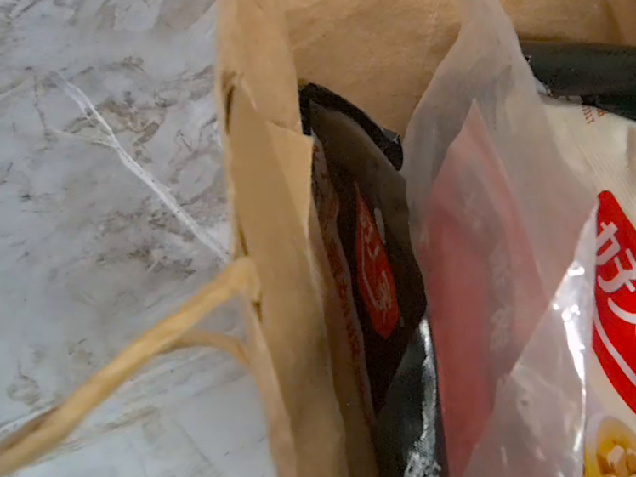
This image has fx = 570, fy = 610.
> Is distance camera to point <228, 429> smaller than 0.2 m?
no
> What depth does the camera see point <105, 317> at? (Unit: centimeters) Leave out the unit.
34.8
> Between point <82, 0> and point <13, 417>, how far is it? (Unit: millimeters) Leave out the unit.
242
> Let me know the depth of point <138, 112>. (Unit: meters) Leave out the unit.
0.384
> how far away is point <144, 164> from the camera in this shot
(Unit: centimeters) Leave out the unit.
37.5
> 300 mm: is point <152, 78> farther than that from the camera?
yes
